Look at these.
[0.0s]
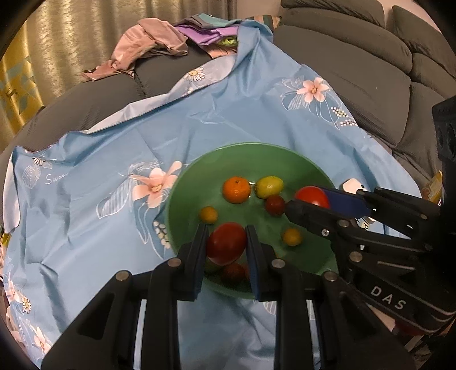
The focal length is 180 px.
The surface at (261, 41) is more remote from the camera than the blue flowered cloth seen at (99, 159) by 11.8 cm.
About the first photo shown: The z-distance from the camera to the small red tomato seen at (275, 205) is 24.1 cm.
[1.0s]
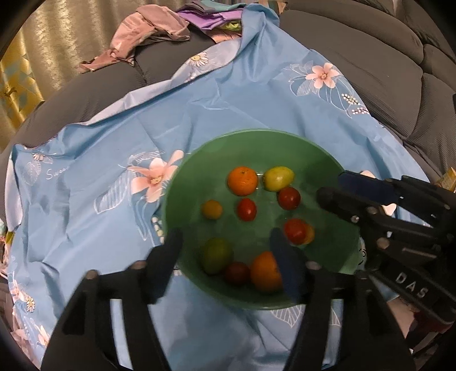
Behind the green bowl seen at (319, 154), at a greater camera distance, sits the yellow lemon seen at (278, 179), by 3.5 cm.
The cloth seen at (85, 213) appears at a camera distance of 21.9 cm.
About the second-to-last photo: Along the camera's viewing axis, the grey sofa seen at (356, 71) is 40.5 cm out.
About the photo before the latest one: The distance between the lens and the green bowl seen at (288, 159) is 24.3 cm.
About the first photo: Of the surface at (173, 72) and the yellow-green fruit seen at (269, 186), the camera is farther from the surface at (173, 72).
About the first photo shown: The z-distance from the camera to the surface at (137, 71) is 41.6 cm.
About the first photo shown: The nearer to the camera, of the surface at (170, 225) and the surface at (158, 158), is the surface at (170, 225).
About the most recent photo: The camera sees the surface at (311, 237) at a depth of 18.6 cm.
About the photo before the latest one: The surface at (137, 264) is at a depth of 21.4 cm.
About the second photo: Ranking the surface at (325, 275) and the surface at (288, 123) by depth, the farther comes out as the surface at (288, 123).
